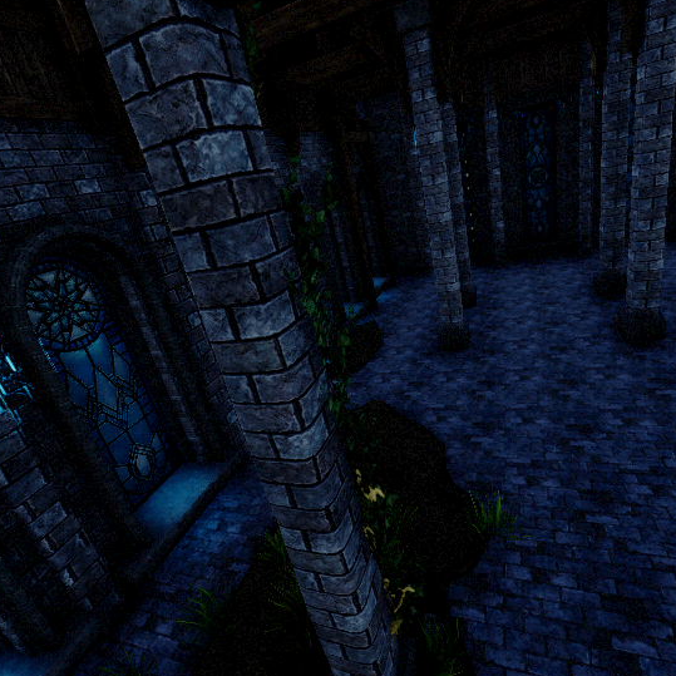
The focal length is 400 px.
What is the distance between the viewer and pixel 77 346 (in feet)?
17.7

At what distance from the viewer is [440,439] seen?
7040 millimetres

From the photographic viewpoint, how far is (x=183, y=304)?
6.52 m

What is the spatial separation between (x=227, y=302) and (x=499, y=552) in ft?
15.4

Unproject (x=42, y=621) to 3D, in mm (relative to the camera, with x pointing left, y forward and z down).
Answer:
(3068, 4195, 2945)

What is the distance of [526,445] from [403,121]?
44.4 feet

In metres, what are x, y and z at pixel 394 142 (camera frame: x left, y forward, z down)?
(-2.24, 15.92, -7.73)

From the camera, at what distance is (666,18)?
256 inches

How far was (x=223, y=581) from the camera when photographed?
5374 mm

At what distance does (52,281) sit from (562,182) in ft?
52.5

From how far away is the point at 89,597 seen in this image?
4.86 m

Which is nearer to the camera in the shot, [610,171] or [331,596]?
[331,596]

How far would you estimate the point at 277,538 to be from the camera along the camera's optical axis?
5412 mm

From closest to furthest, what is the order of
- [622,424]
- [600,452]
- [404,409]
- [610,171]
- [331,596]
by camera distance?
1. [331,596]
2. [600,452]
3. [622,424]
4. [404,409]
5. [610,171]

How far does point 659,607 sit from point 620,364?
17.0ft

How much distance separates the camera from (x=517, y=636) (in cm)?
397

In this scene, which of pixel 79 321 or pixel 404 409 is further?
pixel 404 409

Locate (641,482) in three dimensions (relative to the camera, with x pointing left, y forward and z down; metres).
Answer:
(-4.08, 5.29, 1.94)

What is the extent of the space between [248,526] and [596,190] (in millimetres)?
15800

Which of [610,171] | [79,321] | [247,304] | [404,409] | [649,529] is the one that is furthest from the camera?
[610,171]

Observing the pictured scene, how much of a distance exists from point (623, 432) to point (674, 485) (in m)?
1.17

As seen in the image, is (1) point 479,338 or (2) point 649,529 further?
(1) point 479,338

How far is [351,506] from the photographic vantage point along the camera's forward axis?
283 centimetres
